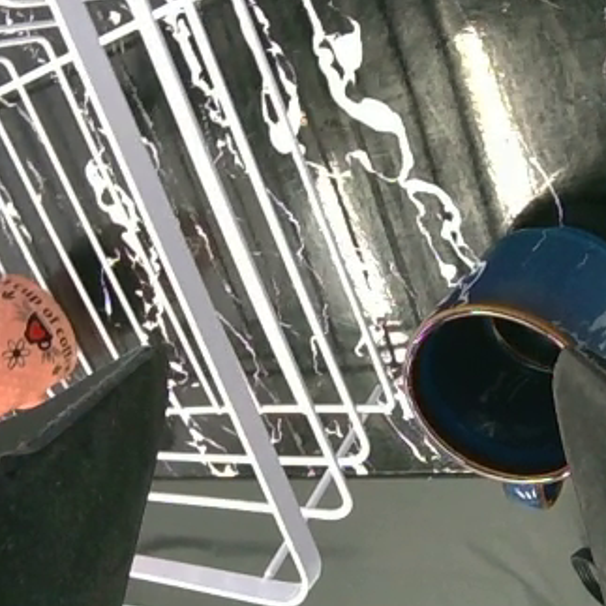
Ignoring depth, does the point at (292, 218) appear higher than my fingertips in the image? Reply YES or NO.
YES
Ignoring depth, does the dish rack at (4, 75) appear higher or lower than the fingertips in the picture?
higher
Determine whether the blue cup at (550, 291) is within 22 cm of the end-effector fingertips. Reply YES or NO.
YES
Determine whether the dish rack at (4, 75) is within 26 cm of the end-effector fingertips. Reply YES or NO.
NO
